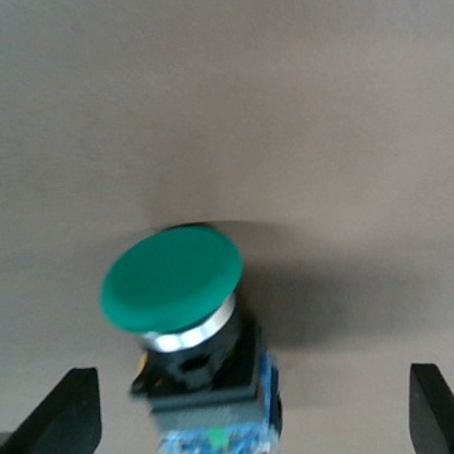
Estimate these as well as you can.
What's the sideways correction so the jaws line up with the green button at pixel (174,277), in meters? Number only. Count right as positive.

-0.021

